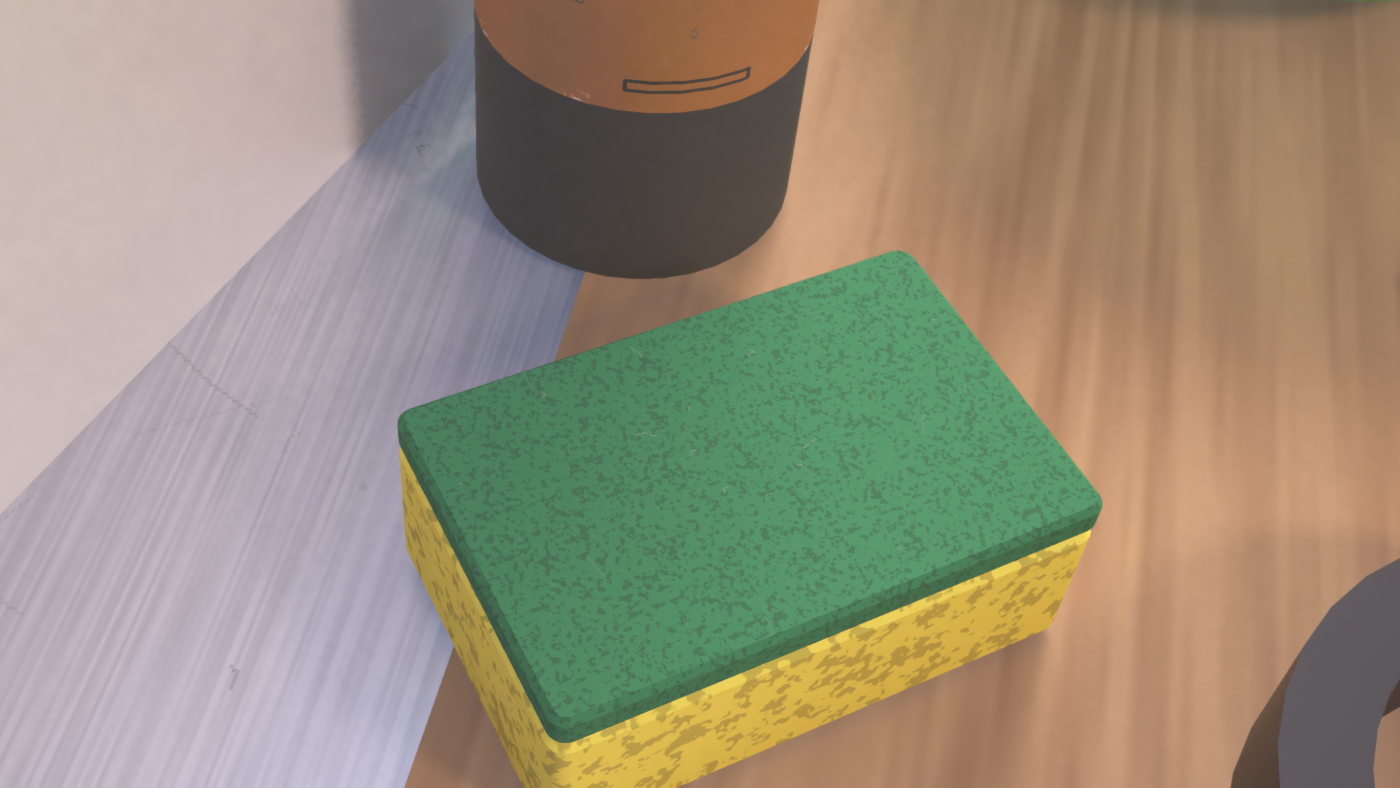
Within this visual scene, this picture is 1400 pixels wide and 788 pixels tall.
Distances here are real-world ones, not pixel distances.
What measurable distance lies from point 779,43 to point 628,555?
0.319ft

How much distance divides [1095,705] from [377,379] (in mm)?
131

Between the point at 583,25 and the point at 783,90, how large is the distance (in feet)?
0.135

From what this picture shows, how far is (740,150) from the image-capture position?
0.312 meters

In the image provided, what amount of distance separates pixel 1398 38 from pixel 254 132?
246 mm

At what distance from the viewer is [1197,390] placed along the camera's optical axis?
0.323 m

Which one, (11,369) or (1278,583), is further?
(1278,583)

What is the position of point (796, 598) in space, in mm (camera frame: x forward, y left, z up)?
(247, -13, -28)

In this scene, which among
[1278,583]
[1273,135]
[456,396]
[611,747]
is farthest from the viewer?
[1273,135]

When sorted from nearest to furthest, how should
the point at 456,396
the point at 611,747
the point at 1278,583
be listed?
the point at 611,747 → the point at 456,396 → the point at 1278,583

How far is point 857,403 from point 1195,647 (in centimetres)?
7.0

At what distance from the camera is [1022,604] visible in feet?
0.896

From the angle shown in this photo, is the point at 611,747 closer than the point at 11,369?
Yes

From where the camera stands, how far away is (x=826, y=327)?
27.9 centimetres

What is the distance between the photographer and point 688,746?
0.253m

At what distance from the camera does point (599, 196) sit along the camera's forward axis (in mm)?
314

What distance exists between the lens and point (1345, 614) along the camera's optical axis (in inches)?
10.42

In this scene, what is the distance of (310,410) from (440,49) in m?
0.092

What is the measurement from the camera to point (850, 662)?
25.9 cm

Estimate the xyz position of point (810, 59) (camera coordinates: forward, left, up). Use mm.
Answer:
(372, -23, 69)

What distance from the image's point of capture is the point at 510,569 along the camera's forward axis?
0.806ft

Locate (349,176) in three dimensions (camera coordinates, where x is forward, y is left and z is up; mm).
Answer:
(342, 66, 41)
